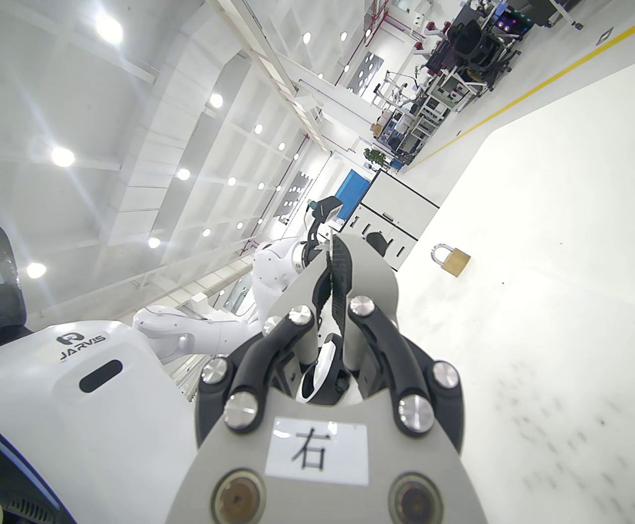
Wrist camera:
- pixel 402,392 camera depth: 0.06 metres.
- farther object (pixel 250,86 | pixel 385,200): Pixel 250,86.
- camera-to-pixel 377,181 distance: 2.25 metres.
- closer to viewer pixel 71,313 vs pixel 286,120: Pixel 71,313.
